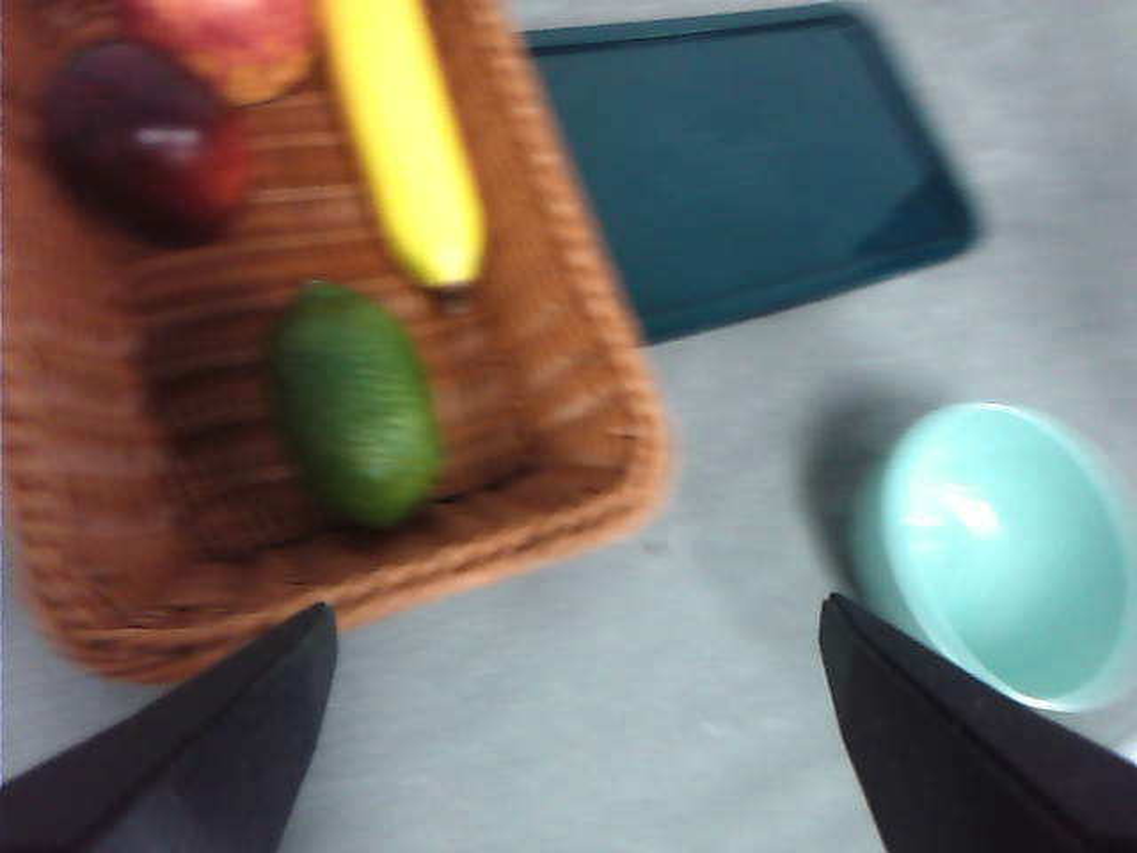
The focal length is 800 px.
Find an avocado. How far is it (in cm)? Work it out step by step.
Position in the image: (356, 406)
Edge pixels: (304, 292), (405, 519)
Size in the image = √((405 − 304)² + (519 − 292)²) = 248 px
Actual size ≈ 8.4 cm
Depth = focal length × actual size ÷ size in the image = 800 × 8.4 ÷ 248 = 27.1 cm
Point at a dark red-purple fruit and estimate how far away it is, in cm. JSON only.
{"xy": [144, 137], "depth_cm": 25.4}
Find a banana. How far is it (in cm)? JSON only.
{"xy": [405, 134], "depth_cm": 30.3}
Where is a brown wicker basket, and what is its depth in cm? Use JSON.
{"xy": [587, 429], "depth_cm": 30.3}
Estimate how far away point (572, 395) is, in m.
0.307
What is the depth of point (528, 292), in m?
0.316
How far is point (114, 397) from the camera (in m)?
0.267
